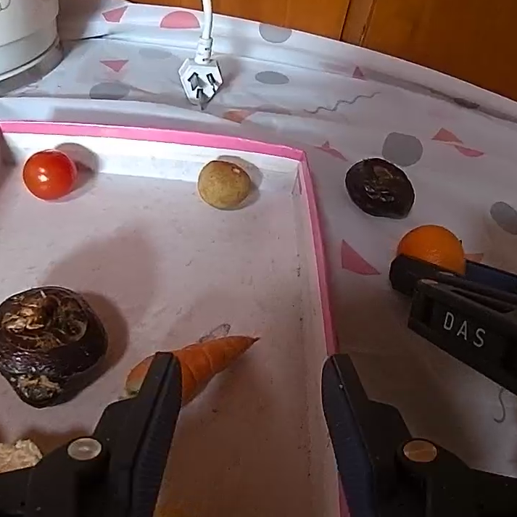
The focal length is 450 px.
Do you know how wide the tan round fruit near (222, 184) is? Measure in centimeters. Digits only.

2.8

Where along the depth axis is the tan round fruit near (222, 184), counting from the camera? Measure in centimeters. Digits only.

22.9

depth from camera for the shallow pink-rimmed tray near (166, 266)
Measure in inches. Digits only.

8.3

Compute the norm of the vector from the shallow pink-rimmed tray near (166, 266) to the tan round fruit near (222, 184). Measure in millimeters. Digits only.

52

